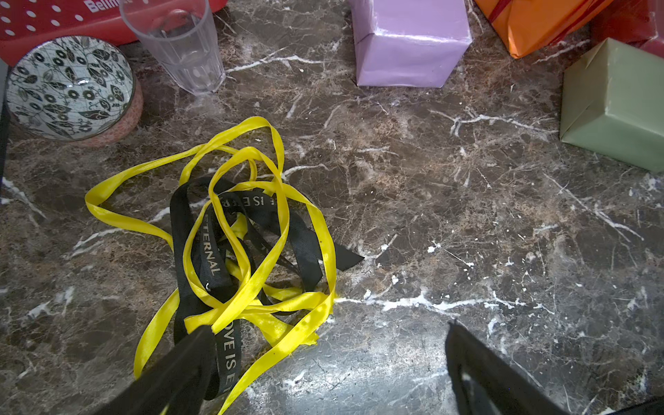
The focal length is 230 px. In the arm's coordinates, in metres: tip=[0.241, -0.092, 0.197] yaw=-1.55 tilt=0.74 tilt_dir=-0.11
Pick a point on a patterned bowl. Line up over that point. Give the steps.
Patterned bowl: at (68, 90)
Where the gripper would land: (311, 298)
Offset right in the picture: about -0.288 m
Offset up in the picture: about 0.219 m
Picture right, in the arm's axes = (cos(yaw), sin(yaw)) = (cos(-1.55), sin(-1.55)) = (0.021, -1.000)
Picture up, in the arm's axes = (-sin(yaw), cos(yaw)) = (1.000, 0.021)
Move = offset right * picture right + offset up * picture up = -0.288 * (0.021, -1.000) + 0.219 * (1.000, 0.021) = (0.213, 0.293) m
New position = tip + move = (0.241, -0.092) + (0.213, 0.293) = (0.454, 0.201) m
Distance to move = sqrt(0.213^2 + 0.293^2) = 0.362 m
Lined up to begin with (within 0.02 m)? 0.362 >= 0.02, so no
